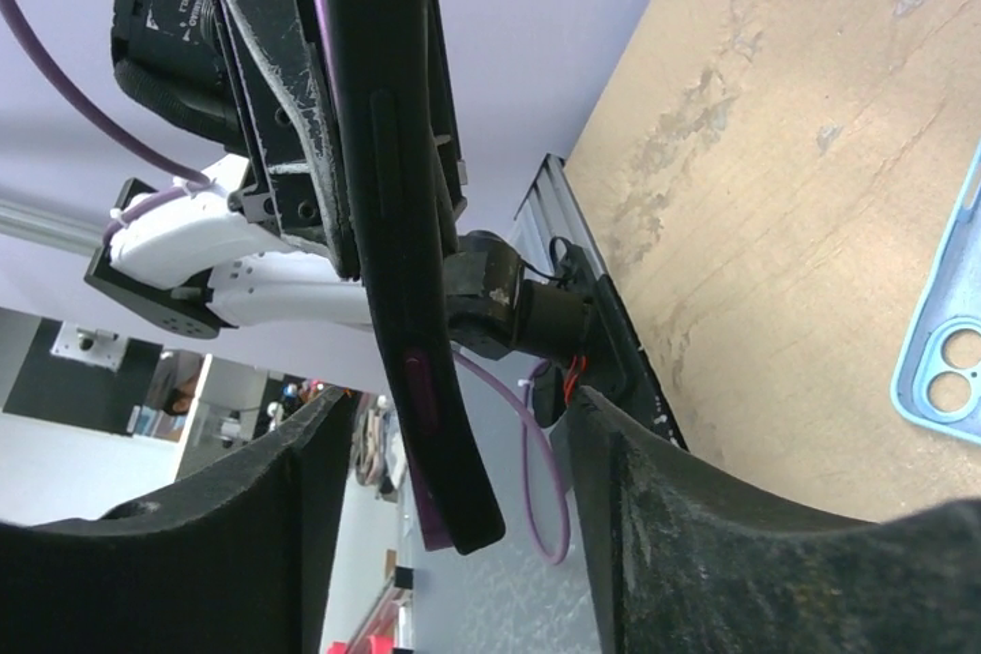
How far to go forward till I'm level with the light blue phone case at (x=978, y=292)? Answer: About 7.3 cm.
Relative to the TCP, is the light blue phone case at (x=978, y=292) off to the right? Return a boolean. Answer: True
